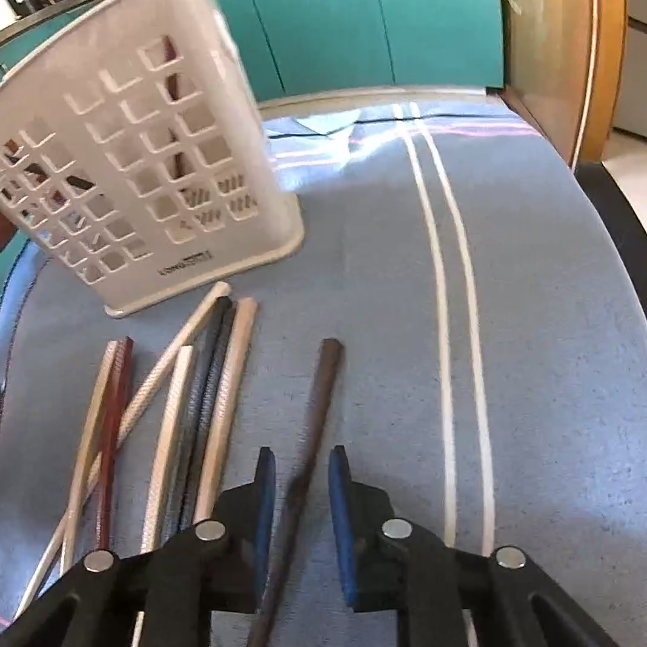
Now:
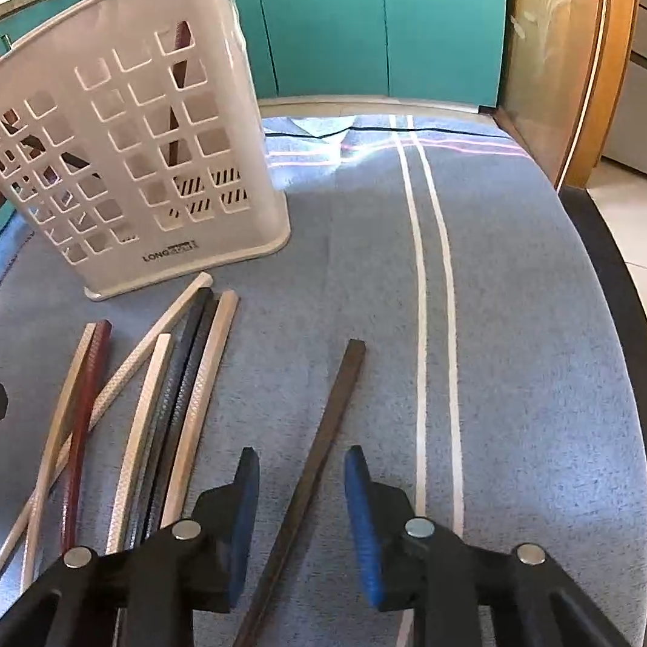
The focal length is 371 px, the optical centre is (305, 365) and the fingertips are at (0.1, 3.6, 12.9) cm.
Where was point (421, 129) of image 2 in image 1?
[427, 117]
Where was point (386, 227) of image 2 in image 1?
[400, 220]
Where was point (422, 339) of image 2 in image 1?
[443, 331]
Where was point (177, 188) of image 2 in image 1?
[185, 200]
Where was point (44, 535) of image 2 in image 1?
[79, 551]
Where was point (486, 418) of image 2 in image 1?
[512, 408]
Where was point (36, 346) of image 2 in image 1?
[61, 367]
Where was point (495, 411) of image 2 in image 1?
[522, 400]
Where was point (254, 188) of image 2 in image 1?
[259, 193]
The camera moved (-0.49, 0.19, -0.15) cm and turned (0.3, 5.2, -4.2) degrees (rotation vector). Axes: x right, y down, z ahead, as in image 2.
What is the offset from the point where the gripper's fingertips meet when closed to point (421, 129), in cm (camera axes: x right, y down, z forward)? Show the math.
Match in image 1: (427, 117)
Lens distortion: too large to triangulate
Depth by eye ≈ 21.7 cm
Right of the camera ≈ 8.3 cm
Down from the camera ≈ -16.9 cm
Offset = (right, down, depth) - fingertips = (8.3, -16.9, 21.7) - (0.1, 3.6, 12.9) = (8.2, -20.5, 8.8) cm
Between the fingers? no
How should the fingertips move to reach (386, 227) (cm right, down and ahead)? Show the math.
Match in image 1: (400, 220)
Lens distortion: too large to triangulate
Depth by eye ≈ 17.7 cm
Right of the camera ≈ 4.1 cm
Down from the camera ≈ -7.1 cm
Offset = (right, down, depth) - fingertips = (4.1, -7.1, 17.7) - (0.1, 3.6, 12.9) = (4.0, -10.7, 4.8) cm
Between the fingers? no
